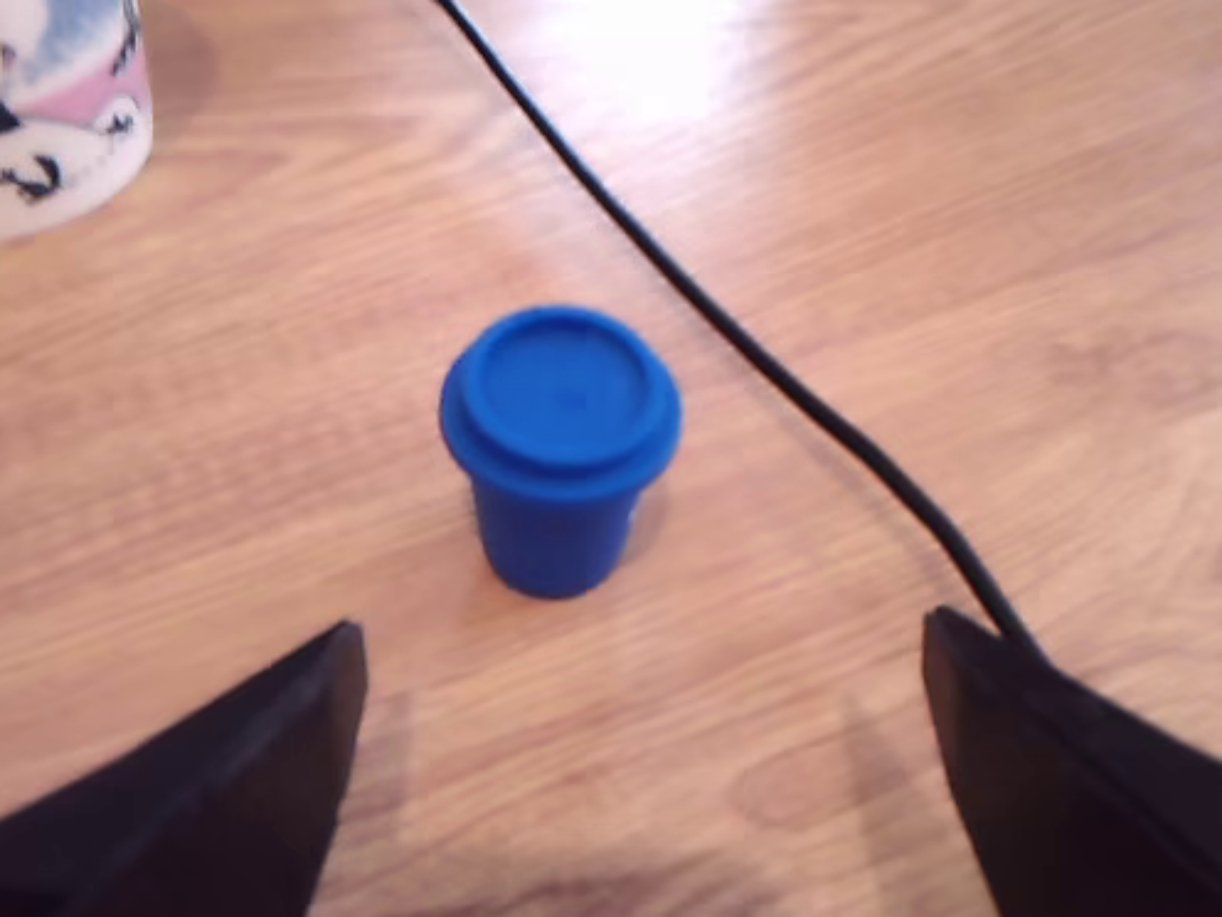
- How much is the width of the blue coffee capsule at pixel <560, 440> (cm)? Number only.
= 3
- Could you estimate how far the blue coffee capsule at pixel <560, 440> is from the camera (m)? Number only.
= 0.16
